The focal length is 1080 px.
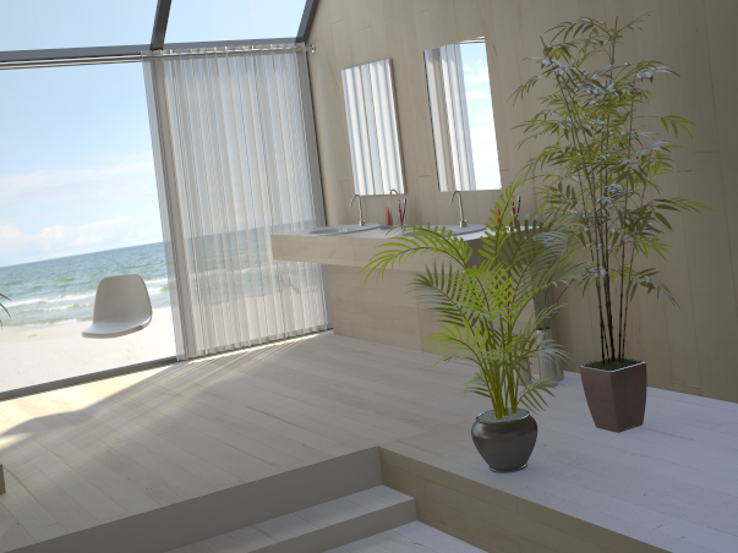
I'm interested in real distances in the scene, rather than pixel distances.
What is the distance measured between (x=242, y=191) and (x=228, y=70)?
0.84 metres

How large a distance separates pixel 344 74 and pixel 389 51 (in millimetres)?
605

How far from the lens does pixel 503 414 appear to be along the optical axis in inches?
167

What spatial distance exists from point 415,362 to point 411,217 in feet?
3.21

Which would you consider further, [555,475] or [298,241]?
[298,241]

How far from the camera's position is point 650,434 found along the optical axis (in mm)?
4460

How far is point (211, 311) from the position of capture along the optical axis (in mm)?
7473

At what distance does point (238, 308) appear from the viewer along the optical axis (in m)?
7.64

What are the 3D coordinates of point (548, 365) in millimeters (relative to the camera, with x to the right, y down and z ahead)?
(905, 443, 5470)

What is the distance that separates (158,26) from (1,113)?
33.9 ft

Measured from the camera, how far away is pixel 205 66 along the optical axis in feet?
24.2

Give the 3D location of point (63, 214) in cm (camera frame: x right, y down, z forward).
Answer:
(-470, -97, 1704)

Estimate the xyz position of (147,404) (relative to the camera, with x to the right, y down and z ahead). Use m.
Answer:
(-1.24, 0.71, 6.32)

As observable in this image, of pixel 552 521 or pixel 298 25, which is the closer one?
pixel 552 521

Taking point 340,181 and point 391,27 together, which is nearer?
point 391,27

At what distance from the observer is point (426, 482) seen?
4516 mm

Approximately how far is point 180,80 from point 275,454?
10.8 ft

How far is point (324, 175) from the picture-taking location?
7.91m

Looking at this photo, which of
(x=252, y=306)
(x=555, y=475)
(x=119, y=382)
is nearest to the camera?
(x=555, y=475)

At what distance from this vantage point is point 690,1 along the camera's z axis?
4556 millimetres

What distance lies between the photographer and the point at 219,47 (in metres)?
7.53

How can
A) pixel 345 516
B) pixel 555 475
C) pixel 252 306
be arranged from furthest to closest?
pixel 252 306 → pixel 345 516 → pixel 555 475

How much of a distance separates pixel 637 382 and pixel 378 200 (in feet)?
10.0
